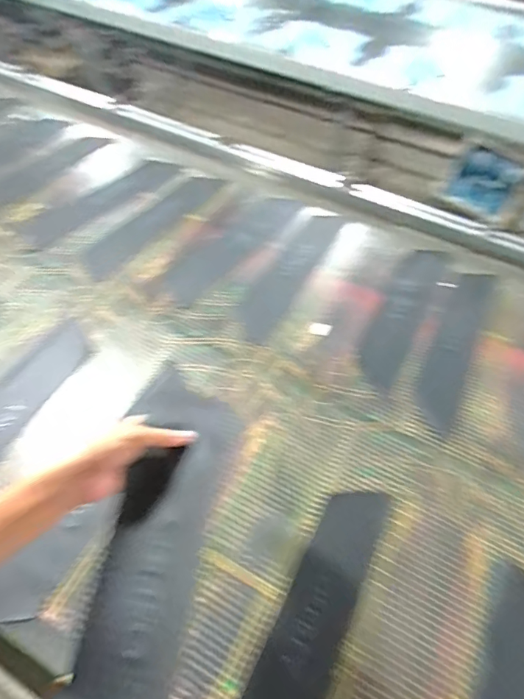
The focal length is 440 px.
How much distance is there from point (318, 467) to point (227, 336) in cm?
32.4

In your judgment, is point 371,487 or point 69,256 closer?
point 371,487

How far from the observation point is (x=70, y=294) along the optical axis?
92.5 centimetres

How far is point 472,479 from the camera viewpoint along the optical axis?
2.445ft

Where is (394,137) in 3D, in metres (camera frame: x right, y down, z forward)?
(0.769, -1.237, 2.546)

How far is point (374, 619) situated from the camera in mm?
609

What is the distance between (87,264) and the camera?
1001 mm

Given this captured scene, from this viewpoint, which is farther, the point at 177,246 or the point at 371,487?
the point at 177,246

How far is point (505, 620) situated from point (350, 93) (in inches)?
93.57

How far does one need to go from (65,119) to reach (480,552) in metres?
1.56

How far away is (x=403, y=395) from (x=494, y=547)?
0.28m

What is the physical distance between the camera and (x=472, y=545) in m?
0.69

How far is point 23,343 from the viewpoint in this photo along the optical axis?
85.3 centimetres

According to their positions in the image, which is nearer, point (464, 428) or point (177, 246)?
point (464, 428)

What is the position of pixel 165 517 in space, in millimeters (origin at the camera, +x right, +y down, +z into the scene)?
(-99, 173, 451)

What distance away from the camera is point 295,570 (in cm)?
65.4

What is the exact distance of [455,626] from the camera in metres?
0.62

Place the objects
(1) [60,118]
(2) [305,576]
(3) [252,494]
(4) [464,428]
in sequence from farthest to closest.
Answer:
(1) [60,118] → (4) [464,428] → (3) [252,494] → (2) [305,576]

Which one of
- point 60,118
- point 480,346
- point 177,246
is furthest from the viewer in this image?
point 60,118

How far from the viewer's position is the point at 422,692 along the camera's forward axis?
1.874ft

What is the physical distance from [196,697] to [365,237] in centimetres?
99.2

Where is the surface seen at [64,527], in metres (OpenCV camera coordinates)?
(-0.296, 0.266, 0.654)

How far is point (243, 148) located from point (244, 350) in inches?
30.59
